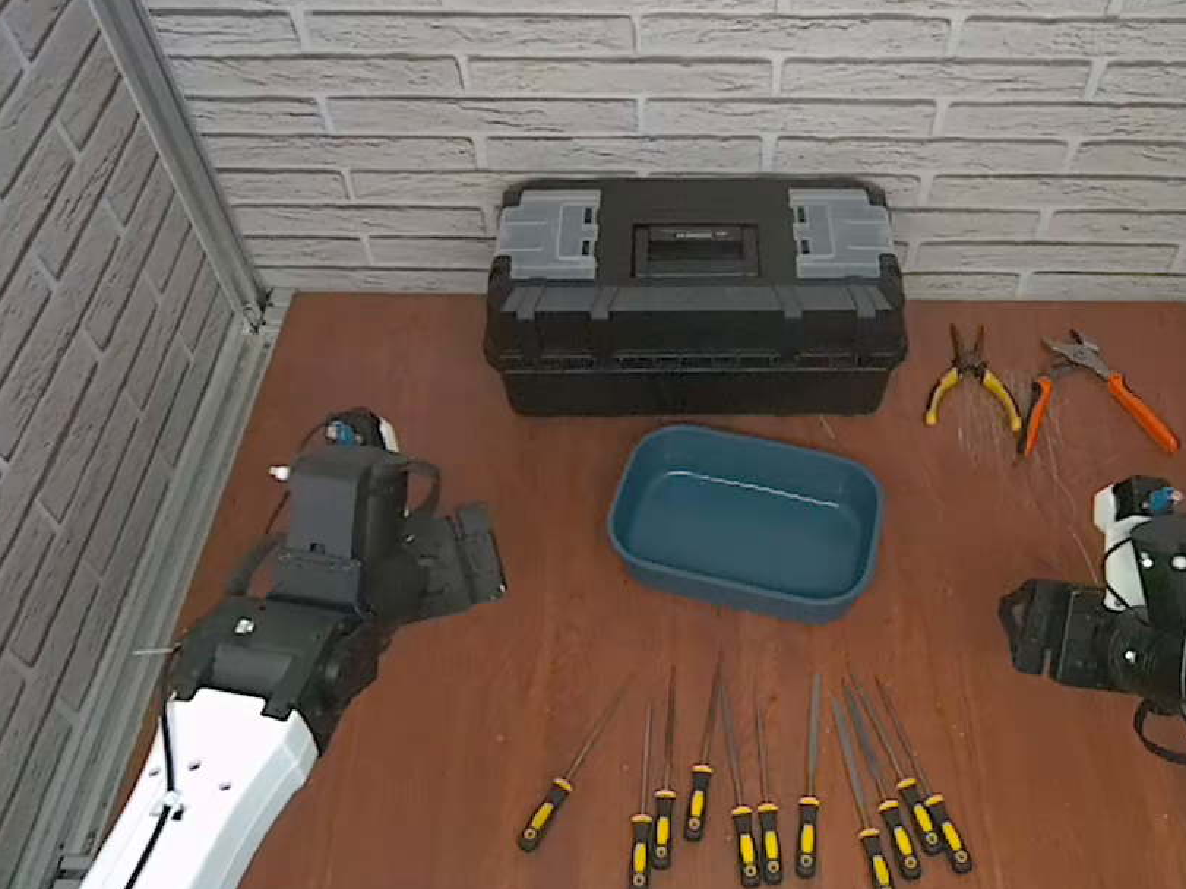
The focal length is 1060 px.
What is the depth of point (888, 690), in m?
0.94
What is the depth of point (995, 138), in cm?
110.7
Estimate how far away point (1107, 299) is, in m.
1.25
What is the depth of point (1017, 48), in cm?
102.8
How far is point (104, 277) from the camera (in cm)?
97.9
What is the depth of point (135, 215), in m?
1.03
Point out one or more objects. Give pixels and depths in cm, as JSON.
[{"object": "file tool one", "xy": [534, 834], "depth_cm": 84.5}, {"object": "file tool four", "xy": [704, 769], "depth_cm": 88.1}, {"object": "black plastic toolbox", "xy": [609, 296], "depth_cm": 99.5}, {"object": "file tool six", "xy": [768, 869], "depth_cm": 82.3}, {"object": "file tool three", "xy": [664, 799], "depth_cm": 86.9}, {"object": "yellow handled pliers", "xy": [960, 367], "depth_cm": 116.1}]
